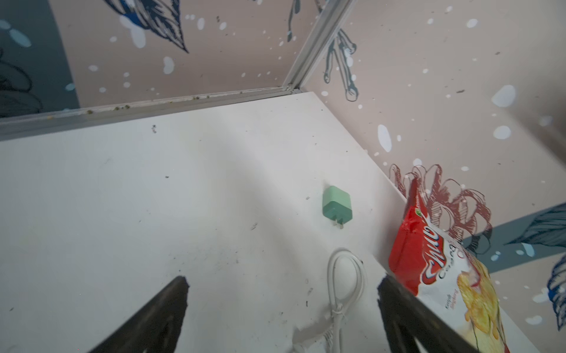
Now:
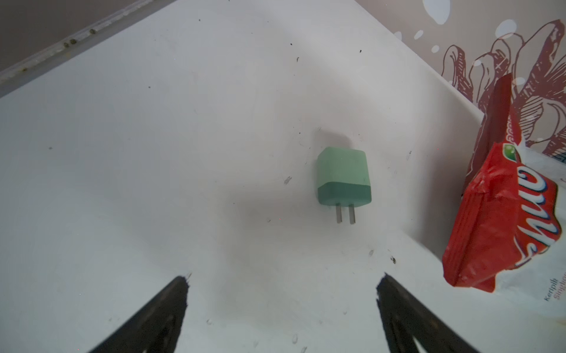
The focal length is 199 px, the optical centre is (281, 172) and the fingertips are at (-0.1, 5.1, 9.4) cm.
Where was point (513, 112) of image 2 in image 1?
[424, 203]
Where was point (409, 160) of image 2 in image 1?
[371, 213]
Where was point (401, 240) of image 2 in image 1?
[366, 252]
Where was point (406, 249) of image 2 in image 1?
[369, 258]
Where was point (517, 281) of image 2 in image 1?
[430, 291]
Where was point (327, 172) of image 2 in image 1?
[331, 196]
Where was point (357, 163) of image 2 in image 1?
[346, 197]
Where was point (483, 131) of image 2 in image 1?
[406, 204]
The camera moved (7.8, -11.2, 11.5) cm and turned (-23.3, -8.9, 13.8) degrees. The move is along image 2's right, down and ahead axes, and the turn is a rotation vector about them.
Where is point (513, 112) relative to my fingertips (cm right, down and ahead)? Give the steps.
In image 1: (424, 203)
Lens distortion: small, but non-square pixels can throw off triangulation
Estimated depth ≈ 18.2 cm
Right of the camera ≈ 21.3 cm
Down from the camera ≈ -5.1 cm
From the fingertips = (right, down, depth) − fingertips = (21.3, -5.1, 18.2) − (-0.1, 5.1, 9.4) = (21.4, -10.2, 8.8) cm
Between the fingers? no
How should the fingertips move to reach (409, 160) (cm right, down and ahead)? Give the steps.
In image 1: (371, 213)
Lens distortion: small, but non-square pixels can throw off triangulation
Estimated depth ≈ 22.5 cm
Right of the camera ≈ 14.5 cm
Down from the camera ≈ -1.2 cm
From the fingertips = (right, down, depth) − fingertips = (14.5, -1.2, 22.5) − (-0.1, 5.1, 9.4) = (14.6, -6.3, 13.1) cm
Between the fingers? no
